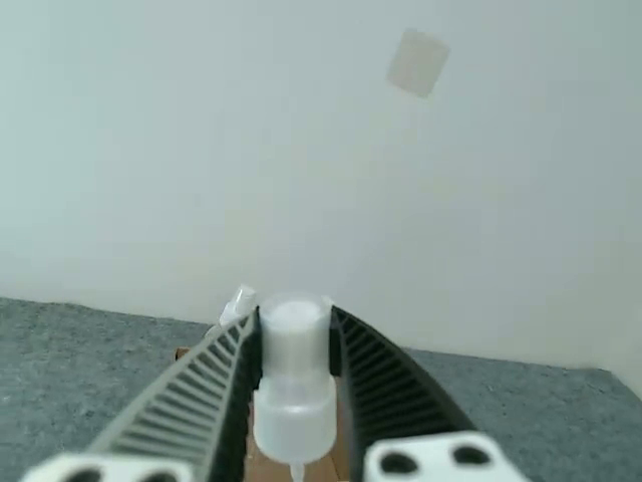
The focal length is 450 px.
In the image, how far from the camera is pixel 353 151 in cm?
50.8

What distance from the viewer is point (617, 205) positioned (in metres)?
0.585

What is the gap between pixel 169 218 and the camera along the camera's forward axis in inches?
20.31

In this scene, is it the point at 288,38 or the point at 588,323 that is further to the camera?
the point at 588,323

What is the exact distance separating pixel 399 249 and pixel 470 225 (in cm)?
9.4

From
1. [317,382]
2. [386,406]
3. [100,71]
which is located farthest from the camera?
[100,71]

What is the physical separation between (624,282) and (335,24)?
56.0 cm

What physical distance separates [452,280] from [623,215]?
0.763ft

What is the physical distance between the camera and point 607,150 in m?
0.547

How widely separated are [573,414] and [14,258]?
71.3 cm

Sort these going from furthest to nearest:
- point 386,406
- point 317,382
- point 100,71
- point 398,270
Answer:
point 398,270 → point 100,71 → point 317,382 → point 386,406

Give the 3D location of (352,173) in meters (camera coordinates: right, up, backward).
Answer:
(0.037, 0.083, -0.522)

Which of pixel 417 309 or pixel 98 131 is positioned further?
pixel 417 309

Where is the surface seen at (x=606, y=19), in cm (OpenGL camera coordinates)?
(30.5, 24.1, -48.1)

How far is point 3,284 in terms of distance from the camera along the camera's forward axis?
0.516 m

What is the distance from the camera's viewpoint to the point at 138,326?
465mm

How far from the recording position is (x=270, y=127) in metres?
0.479

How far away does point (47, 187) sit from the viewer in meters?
0.476

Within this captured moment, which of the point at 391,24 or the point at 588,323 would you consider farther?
the point at 588,323

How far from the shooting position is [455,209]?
56.3 centimetres

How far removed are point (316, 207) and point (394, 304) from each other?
194 mm

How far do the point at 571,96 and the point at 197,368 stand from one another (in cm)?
54.4

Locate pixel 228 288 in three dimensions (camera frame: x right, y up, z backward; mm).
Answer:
(-118, -55, -579)
